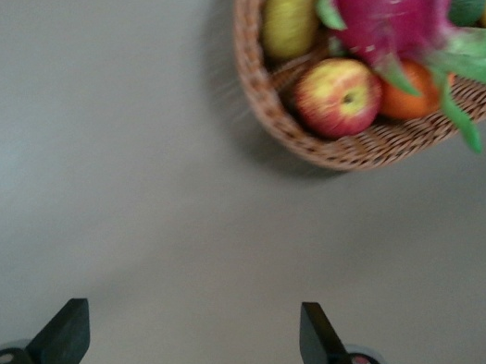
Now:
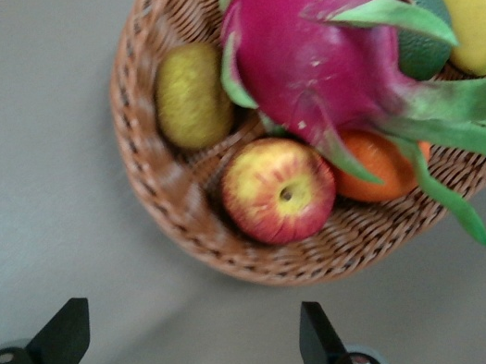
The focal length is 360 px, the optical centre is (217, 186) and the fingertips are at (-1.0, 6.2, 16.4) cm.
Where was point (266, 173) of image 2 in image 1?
[338, 81]
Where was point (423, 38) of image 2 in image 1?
out of view
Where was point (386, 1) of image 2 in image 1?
out of view
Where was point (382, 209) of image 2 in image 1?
[405, 127]
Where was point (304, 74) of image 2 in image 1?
[383, 9]
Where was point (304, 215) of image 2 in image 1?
[356, 117]
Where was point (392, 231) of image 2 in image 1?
[412, 141]
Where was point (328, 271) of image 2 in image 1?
[363, 162]
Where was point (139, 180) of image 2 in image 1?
[244, 73]
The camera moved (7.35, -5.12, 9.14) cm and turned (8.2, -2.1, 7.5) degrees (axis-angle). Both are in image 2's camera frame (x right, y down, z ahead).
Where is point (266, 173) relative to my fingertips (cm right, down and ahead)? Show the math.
Same point in image 1: (338, 81)
Lens distortion: small
With the camera's turn undone = (338, 81) rotated by (-8.2, 2.1, -7.5) degrees = (337, 119)
Parallax in x = 337 - 266 = 71 px
Pixels from centre = 337 - 217 = 120 px
Depth = (focal length * move right - pixels from centre * move ahead) / parallax = (360 * 7.35 - 120 * 9.14) / 71 = (2646 - 1096.8) / 71 = 1549.2 / 71 = 21.8 cm
Right of the camera = (x - centre x) * depth / focal length = (266 - 217) * 21.8 / 360 = 3.0 cm
Down from the camera = (y - centre y) * depth / focal length = (173 - 186) * 21.8 / 360 = -0.8 cm
Offset = (right, down, depth) - fingertips = (3.0, -0.8, 21.8) - (-1.0, 6.2, 16.4) = (4.0, -7.0, 5.4) cm
Is that point where the fingertips would close? no
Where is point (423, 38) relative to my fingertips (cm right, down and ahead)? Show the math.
Same point in image 1: out of view, so can't triangulate
Estimated depth ~ 23.2 cm
Right of the camera ~ 13.4 cm
Down from the camera ~ -9.7 cm
Offset = (right, down, depth) - fingertips = (13.4, -9.7, 23.2) - (-1.0, 6.2, 16.4) = (14.4, -15.9, 6.8) cm
Is that point where the fingertips would close? no
